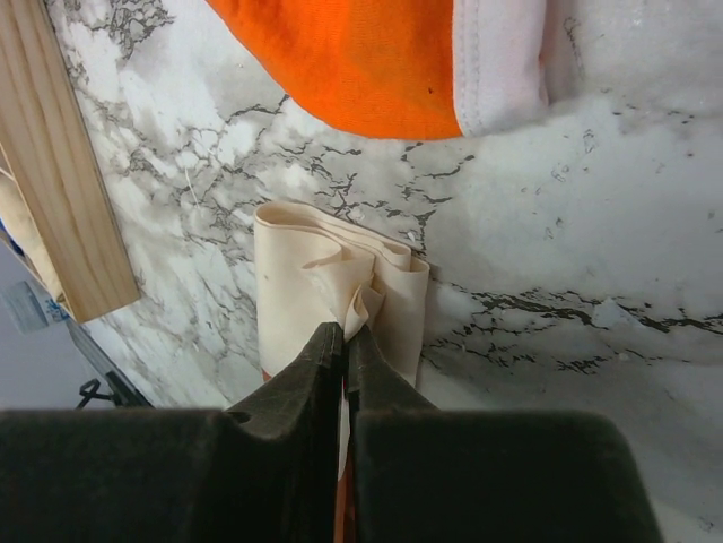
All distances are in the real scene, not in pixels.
> I'd like to know the distance between the spot at <449, 98> and the spot at <163, 381>. No need to be exact.
42 centimeters.
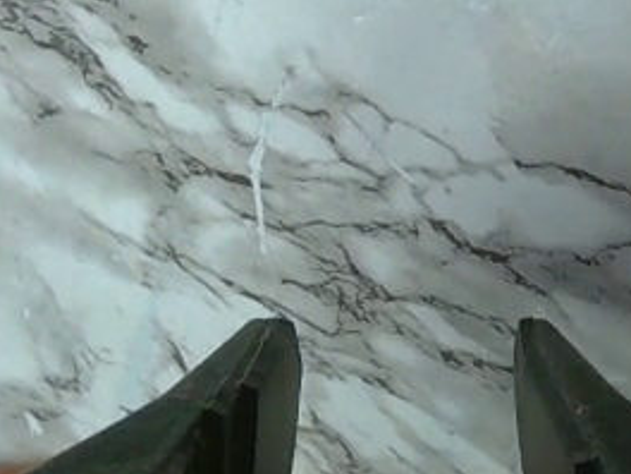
> I'd like to know the distance between the spot at <280, 266> and the spot at <488, 448>. No need to be exact.
6 centimeters.
